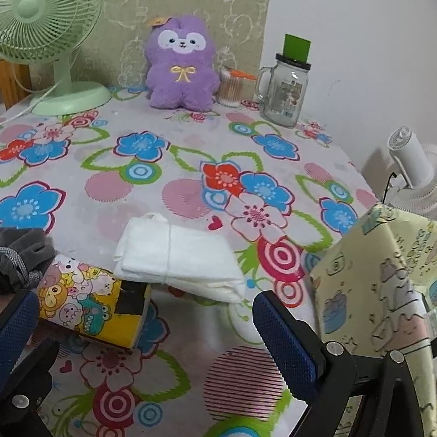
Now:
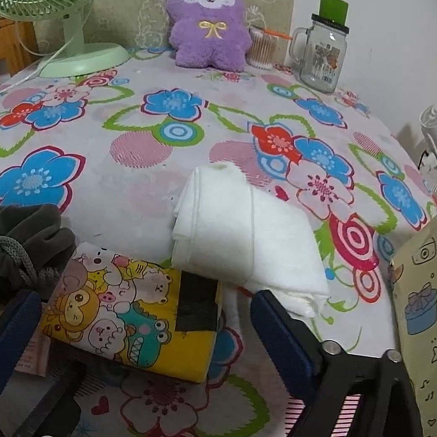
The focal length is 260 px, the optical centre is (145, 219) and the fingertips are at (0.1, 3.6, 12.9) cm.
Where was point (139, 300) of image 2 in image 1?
[93, 293]
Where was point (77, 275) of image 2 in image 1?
[54, 275]
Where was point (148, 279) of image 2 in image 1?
[100, 280]
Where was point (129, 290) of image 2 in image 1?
[88, 286]
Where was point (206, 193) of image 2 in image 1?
[136, 231]
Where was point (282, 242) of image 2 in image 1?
[195, 262]
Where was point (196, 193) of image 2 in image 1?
[129, 231]
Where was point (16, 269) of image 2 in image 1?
[14, 270]
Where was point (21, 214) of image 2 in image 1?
[17, 234]
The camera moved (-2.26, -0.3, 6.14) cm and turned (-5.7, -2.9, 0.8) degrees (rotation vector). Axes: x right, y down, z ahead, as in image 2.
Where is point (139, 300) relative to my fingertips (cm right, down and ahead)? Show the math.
Same point in image 1: (93, 293)
Lens distortion: small
Corrected for the turn = (93, 293) rotated by (5.7, 2.9, -0.8) degrees = (108, 266)
Shift in y = 266 - 300 = -34 px
Pixels from centre = 266 - 219 = 47 px
Depth = (focal length × move down - pixels from centre × move ahead) / shift = (260 × (-0.3) - 47 × 6.14) / (-34) = (-78 - 288.58) / (-34) = -366.58 / (-34) = 10.8 cm
Right of the camera = (x - centre x) × depth / focal length = (139 - 145) × 10.8 / 260 = -0.2 cm
Down from the camera = (y - centre y) × depth / focal length = (300 - 219) × 10.8 / 260 = 3.4 cm
From the fingertips = (right, down, depth) - fingertips = (-0.2, 3.4, 10.8) - (0.1, 3.6, 12.9) = (-0.3, -0.2, -2.1) cm
Between the fingers? yes
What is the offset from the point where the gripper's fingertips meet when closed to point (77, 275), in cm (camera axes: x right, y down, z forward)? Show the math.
Same point in image 1: (54, 275)
Lens distortion: too large to triangulate
Depth by eye ≈ 11.5 cm
Right of the camera ≈ -3.2 cm
Down from the camera ≈ 2.6 cm
From the fingertips = (right, down, depth) - fingertips = (-3.2, 2.6, 11.5) - (0.1, 3.6, 12.9) = (-3.3, -1.0, -1.4) cm
Between the fingers? maybe
